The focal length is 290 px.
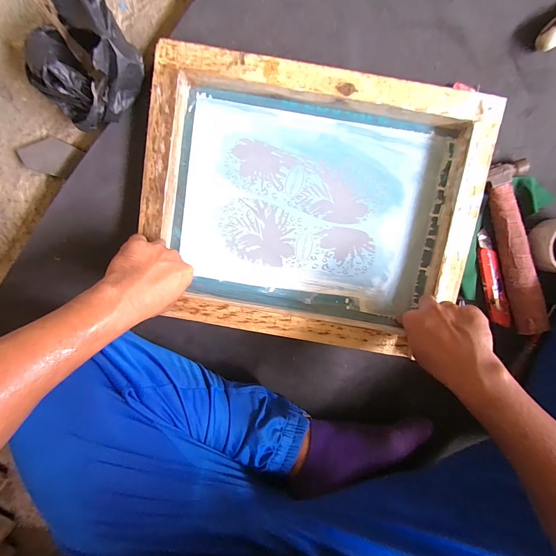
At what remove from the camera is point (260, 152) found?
442 mm

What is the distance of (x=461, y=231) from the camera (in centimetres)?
41.4

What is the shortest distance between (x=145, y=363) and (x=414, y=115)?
0.506 metres

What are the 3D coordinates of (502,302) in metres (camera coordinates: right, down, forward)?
(0.349, 0.038, 0.459)

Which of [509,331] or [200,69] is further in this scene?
[509,331]

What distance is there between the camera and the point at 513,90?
432 mm

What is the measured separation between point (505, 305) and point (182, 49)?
59.7cm

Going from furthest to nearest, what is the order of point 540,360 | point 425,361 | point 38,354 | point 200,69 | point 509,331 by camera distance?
point 509,331 → point 540,360 → point 200,69 → point 425,361 → point 38,354

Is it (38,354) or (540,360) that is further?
(540,360)

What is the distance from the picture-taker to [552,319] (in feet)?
1.468

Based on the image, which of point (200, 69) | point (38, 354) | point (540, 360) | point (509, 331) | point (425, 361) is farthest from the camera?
point (509, 331)

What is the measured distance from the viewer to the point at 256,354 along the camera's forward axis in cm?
50.7

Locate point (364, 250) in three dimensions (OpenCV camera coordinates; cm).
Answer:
(13.4, -4.3, 46.0)

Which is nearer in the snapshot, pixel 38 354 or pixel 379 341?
pixel 38 354

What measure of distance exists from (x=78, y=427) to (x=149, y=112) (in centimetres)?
41.4

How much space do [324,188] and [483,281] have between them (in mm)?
290

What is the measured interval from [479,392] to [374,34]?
0.487 metres

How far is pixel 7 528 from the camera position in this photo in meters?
0.548

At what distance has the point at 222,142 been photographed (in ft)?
1.452

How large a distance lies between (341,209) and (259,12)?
299 millimetres

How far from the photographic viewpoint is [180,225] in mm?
467

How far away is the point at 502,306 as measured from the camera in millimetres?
459

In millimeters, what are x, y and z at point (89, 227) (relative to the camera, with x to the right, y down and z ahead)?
(-299, -81, 469)
